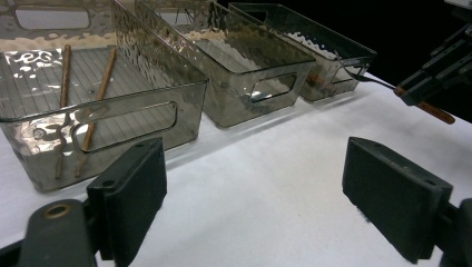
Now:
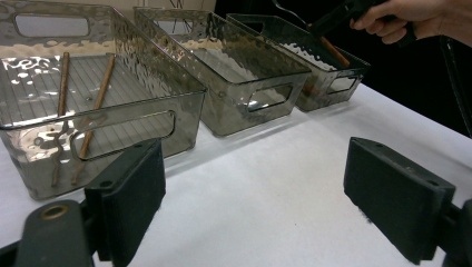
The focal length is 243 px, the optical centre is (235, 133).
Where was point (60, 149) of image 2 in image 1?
[63, 141]
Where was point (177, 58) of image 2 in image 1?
[178, 49]
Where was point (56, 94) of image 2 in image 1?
[58, 87]
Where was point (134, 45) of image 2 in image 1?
[135, 36]
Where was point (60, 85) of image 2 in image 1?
[62, 78]
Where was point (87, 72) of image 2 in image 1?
[89, 65]
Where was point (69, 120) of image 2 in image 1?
[71, 112]
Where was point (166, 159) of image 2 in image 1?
[168, 151]
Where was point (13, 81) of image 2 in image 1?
[16, 75]
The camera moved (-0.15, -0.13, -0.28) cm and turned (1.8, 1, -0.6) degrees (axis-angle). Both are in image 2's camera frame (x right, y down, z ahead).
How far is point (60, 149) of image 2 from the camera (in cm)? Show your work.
In image 1: (63, 141)
Lens distortion: small
Without the rotation = (63, 141) rotated by (-1.8, -1, 0.6) degrees = (56, 147)
Disparity in x = 56 - 60 = -4 px, too small to triangulate
Estimated depth: about 16.9 cm
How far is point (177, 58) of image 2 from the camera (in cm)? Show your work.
In image 1: (178, 49)
Lens distortion: small
Without the rotation = (178, 49) rotated by (-1.8, -1, 0.6) degrees = (175, 57)
Disparity in x = 175 - 177 = -2 px, too small to triangulate
Estimated depth: about 31.6 cm
